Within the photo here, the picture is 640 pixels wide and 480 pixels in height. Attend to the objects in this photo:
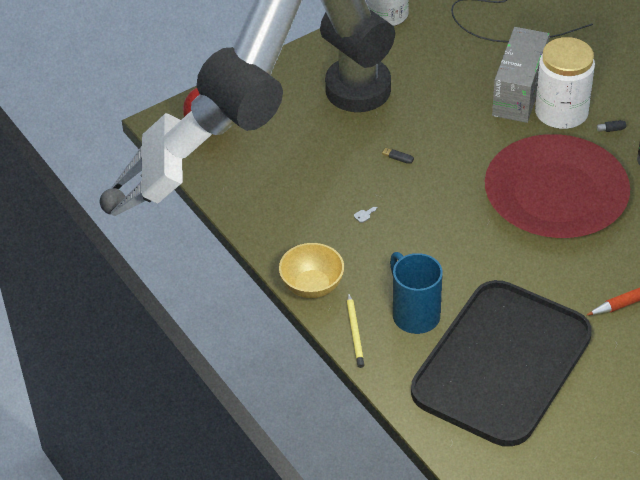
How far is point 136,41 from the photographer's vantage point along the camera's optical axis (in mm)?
3936

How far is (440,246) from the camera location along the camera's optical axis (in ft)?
8.161

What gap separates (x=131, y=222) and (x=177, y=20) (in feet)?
2.197

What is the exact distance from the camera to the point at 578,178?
8.434 ft

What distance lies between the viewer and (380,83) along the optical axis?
8.807 ft

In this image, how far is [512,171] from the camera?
8.458 feet

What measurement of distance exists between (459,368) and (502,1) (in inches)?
32.07

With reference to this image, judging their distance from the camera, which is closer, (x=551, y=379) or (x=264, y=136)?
(x=551, y=379)

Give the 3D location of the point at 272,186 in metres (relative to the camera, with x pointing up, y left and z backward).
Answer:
(0.084, 0.075, -2.582)

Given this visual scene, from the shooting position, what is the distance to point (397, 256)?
7.761ft

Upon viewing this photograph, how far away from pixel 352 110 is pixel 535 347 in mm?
557

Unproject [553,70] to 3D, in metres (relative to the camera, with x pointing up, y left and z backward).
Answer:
(0.265, -0.365, -2.569)

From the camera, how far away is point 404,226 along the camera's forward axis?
2517mm

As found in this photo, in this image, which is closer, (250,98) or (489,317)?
(250,98)

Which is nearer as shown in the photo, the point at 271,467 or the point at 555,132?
the point at 271,467

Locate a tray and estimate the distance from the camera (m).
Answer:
[501,362], 2.332 m

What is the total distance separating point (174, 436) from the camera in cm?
221.8

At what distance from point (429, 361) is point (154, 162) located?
1.594ft

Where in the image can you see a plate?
(557, 186)
